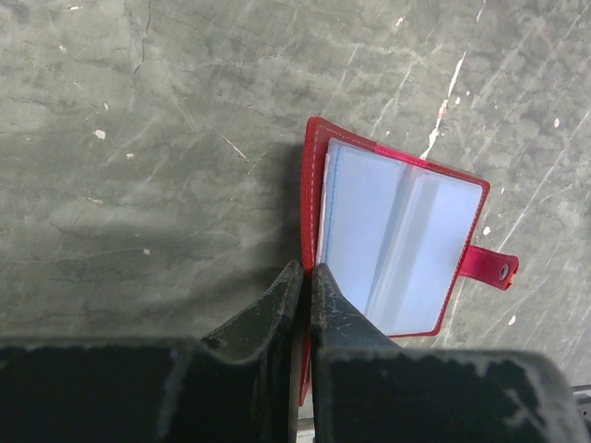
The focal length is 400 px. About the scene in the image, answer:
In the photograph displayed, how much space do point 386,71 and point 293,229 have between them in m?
0.086

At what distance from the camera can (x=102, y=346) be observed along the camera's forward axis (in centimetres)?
3.6

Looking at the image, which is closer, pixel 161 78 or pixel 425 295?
pixel 161 78

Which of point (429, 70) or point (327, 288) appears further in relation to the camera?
point (429, 70)

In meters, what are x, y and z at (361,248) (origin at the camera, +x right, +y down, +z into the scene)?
(0.031, 0.013, 0.189)

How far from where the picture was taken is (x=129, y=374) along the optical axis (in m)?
0.034

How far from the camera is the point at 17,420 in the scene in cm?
3.2

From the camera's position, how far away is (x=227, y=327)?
8.9 cm

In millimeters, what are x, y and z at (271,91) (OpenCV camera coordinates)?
(-9, -51, 160)

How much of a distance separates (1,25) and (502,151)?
0.824ft

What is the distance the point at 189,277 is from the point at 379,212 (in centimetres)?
8.9

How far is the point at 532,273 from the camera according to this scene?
1.036ft

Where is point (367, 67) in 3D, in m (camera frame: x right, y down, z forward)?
(0.033, -0.069, 0.180)

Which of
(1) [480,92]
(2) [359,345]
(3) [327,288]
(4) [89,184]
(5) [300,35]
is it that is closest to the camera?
(2) [359,345]

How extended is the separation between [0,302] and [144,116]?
76mm

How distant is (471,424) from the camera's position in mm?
29

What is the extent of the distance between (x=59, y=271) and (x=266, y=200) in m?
0.079

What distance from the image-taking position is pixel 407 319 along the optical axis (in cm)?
22.2

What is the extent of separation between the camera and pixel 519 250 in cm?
29.4

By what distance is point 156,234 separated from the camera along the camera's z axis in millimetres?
154

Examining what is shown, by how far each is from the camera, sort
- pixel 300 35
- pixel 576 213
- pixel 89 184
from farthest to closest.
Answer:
pixel 576 213, pixel 300 35, pixel 89 184
